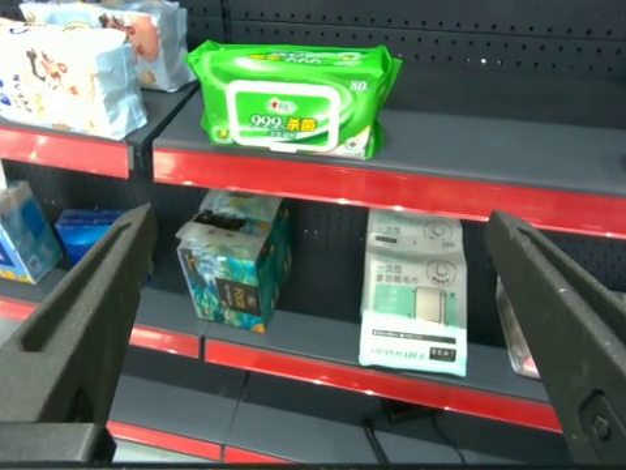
Question: If I'm looking through this camera, how far away is the spot at (260, 201)?
Answer: Around 73.6 centimeters.

Question: Does the spot at (361, 329) sit beyond the 40 centimeters mark from the camera? Write 1 for yes and 0 for no.
Answer: 1

Question: Checking: how far is the green wipes pack near (291, 97) from my camera right now?
Answer: Around 41.7 centimeters.

Question: Quick one: the spot at (41, 158) or the spot at (307, 80), which is farther out from the camera?
Answer: The spot at (41, 158).

Question: What's the straight distance from the green wipes pack near (291, 97) over to the spot at (307, 80)?
Answer: Around 2.2 centimeters.

Question: Is it the case that the spot at (564, 226) is closer to the camera than the spot at (450, 119)? Write 1 for yes and 0 for no.
Answer: 1

